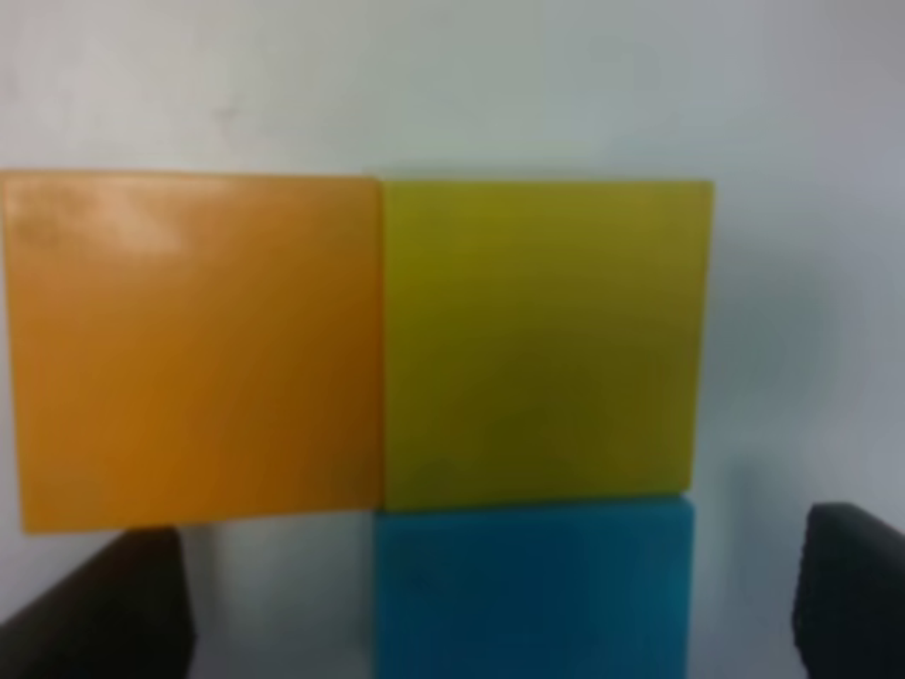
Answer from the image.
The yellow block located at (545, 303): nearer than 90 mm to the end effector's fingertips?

Yes

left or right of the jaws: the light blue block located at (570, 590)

Right

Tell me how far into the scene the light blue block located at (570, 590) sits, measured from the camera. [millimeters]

Approx. 108 mm

